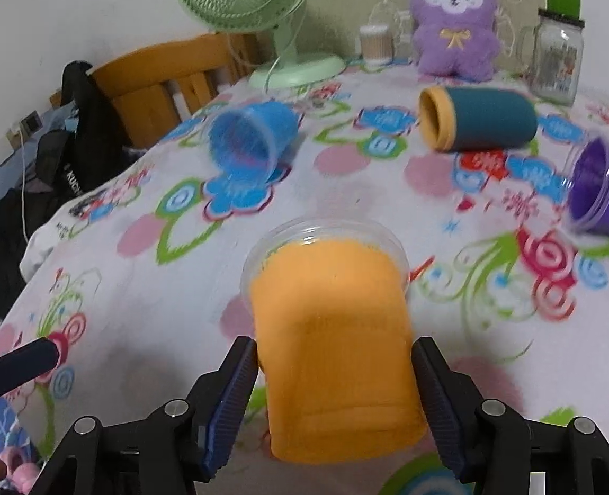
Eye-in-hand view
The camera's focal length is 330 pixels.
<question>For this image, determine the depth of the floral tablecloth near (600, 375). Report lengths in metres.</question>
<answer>0.110 metres</answer>
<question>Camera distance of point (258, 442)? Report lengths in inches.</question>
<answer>5.4 inches</answer>
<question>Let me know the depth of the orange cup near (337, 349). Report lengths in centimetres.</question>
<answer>9.4 centimetres</answer>
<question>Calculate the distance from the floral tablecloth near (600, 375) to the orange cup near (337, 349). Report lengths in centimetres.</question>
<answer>15.4 centimetres</answer>
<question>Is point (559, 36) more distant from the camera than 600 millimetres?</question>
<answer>no</answer>
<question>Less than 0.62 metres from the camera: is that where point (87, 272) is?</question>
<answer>yes</answer>
